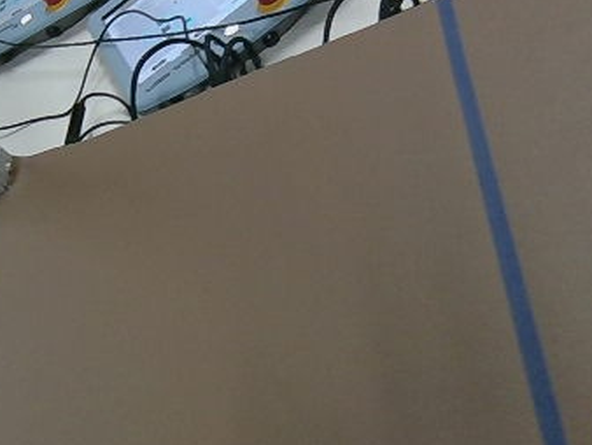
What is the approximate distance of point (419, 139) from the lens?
500mm

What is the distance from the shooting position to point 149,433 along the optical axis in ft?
1.522

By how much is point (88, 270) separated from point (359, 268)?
0.683 ft

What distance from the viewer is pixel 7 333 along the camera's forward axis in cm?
56.5

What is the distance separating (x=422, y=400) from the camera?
40.5 centimetres

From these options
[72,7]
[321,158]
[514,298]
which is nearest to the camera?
[514,298]

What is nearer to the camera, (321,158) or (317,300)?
(317,300)

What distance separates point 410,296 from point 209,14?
470 millimetres

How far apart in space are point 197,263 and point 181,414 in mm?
103

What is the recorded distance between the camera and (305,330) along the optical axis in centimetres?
45.8

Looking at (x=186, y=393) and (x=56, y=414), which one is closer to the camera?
(x=186, y=393)

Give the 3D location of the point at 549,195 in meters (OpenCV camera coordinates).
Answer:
(0.133, -0.014, 0.440)

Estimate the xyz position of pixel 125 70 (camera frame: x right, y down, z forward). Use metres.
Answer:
(-0.177, -0.157, 0.827)

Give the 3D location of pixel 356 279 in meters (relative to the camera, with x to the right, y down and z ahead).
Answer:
(0.034, 0.032, 0.462)

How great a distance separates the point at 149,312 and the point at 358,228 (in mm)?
145

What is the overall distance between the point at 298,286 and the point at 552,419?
6.33 inches

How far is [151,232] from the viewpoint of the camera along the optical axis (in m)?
0.559

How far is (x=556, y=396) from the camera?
380mm

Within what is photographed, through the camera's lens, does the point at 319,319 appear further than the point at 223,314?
No

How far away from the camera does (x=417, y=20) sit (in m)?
0.559

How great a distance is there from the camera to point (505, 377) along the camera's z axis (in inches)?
15.55

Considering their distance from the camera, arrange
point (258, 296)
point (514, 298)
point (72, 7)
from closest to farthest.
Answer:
point (514, 298) → point (258, 296) → point (72, 7)

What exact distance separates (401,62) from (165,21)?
0.377 m
